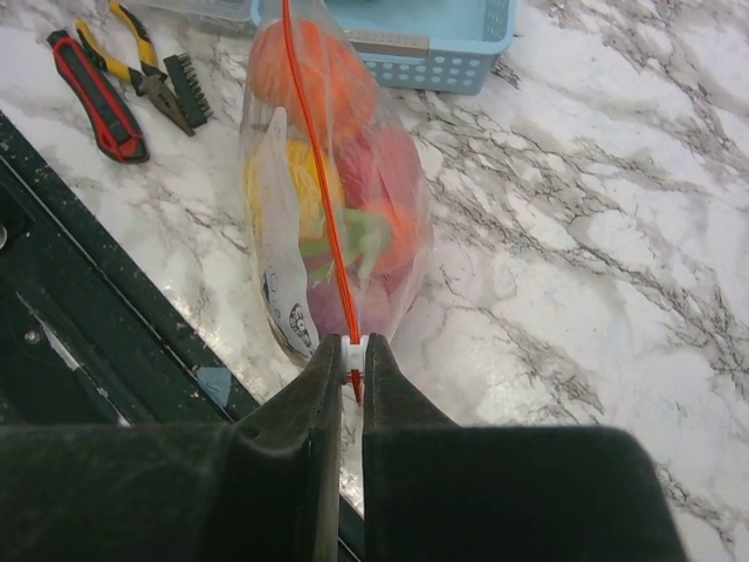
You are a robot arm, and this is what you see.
L/R of the blue basket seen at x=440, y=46 w.r.t. gripper:
Right
end effector approach distance the blue basket:
289 mm
